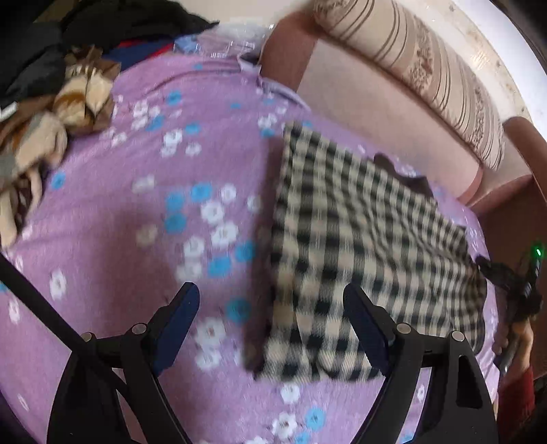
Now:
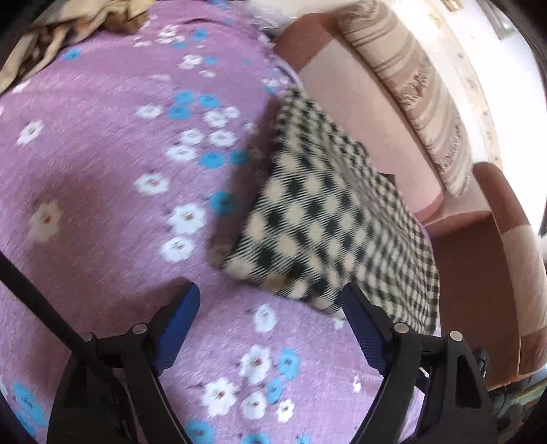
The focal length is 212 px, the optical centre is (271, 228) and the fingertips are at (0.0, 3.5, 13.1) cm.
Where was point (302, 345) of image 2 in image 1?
[328, 403]
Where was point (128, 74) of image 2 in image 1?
[114, 194]
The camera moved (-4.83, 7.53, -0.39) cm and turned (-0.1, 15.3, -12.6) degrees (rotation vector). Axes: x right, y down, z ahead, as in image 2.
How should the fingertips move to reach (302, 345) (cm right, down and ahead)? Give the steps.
Match in image 1: (328, 403)
Lens distortion: significant, but it mostly cancels in the depth
Without the rotation = (328, 403) rotated by (0.1, -15.3, 12.6) degrees = (232, 402)
Parallax in x = 232 - 302 = -70 px
Pixels from centre = 232 - 271 = -39 px
Depth = (focal length * move right - pixels from centre * move ahead) / parallax = (212 * (-4.83) - (-39) * (-0.39)) / (-70) = (-1023.96 - 15.21) / (-70) = -1039.17 / (-70) = 14.8 cm
Right of the camera ≈ 2.5 cm
Down from the camera ≈ 9.3 cm
From the fingertips = (right, down, depth) - fingertips = (2.5, 9.3, 14.8) - (0.0, 3.5, 13.1) = (2.5, 5.8, 1.7) cm
Between the fingers? no
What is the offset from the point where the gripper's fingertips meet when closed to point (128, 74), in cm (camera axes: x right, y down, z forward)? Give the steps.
Match in image 1: (114, 194)
Lens distortion: too large to triangulate
Estimated depth ≈ 12.8 cm
Right of the camera ≈ -14.0 cm
Down from the camera ≈ -15.1 cm
From the fingertips = (right, down, depth) - fingertips = (-14.0, -15.1, 12.8) - (0.0, 3.5, 13.1) = (-14.0, -18.6, -0.3) cm
Between the fingers? no
